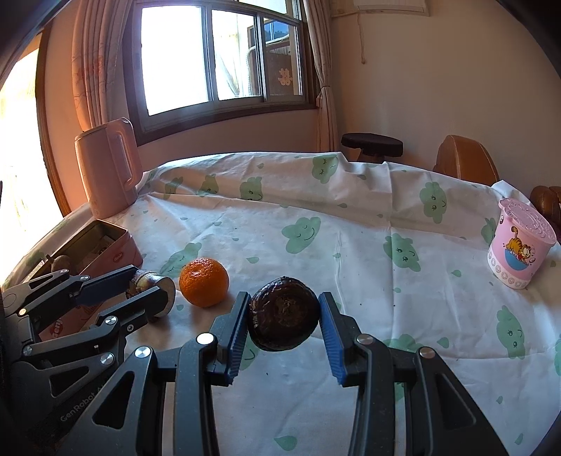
Prompt: The surface at <280, 250> nearer to the lens than the surface at <231, 219>?
Response: Yes

Prompt: How far back from the lens is the surface at <353, 117>?
Response: 2.038 m

Prompt: The surface at <298, 203> or the surface at <296, 266>, which one's closer?
Response: The surface at <296, 266>

